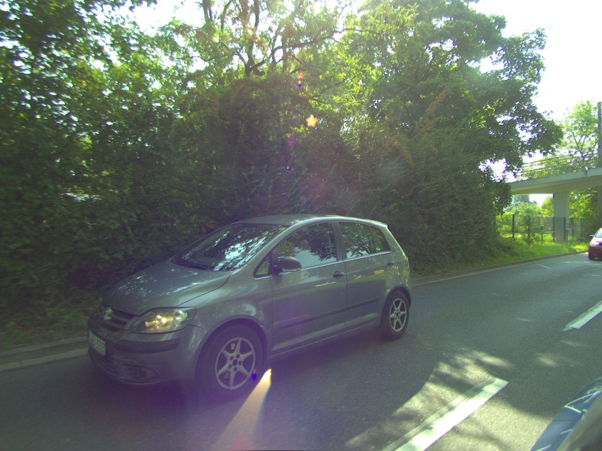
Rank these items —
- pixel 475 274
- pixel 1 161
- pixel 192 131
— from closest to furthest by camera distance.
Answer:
pixel 1 161, pixel 192 131, pixel 475 274

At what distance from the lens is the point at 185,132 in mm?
6536

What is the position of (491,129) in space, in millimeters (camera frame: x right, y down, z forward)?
(7669, -3751, 15576)

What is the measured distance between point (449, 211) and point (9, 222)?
11.6 meters

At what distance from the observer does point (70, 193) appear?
17.7 ft

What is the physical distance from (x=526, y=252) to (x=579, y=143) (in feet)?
83.1

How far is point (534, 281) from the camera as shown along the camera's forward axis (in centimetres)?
996

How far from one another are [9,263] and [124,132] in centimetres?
232

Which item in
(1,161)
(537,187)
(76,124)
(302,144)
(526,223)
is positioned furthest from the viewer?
(537,187)

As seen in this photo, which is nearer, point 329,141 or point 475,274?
point 329,141

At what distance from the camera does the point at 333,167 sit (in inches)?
328

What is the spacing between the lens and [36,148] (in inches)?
184

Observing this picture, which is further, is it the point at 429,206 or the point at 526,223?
the point at 526,223

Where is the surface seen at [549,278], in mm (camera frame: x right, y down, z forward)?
(6667, 1372, 10551)

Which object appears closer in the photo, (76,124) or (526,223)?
(76,124)

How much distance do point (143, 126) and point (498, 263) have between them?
486 inches

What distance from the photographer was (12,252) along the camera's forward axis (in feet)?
15.6

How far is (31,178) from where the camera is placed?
4.71 m

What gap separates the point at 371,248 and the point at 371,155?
4.28 meters

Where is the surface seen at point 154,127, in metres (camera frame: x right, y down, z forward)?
(-2.41, -1.54, 5.95)

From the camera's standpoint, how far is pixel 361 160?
950 cm

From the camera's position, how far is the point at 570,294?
27.1 feet

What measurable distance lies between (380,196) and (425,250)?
2346mm
